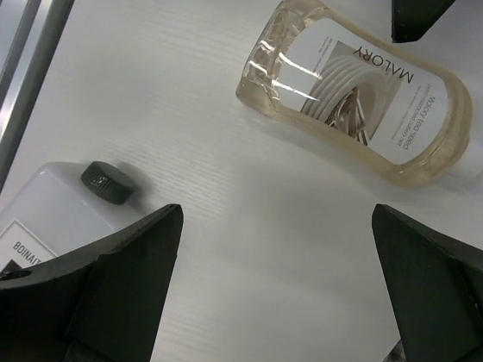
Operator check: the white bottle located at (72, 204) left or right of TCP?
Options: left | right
left

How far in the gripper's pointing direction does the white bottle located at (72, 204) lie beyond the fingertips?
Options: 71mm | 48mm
48mm

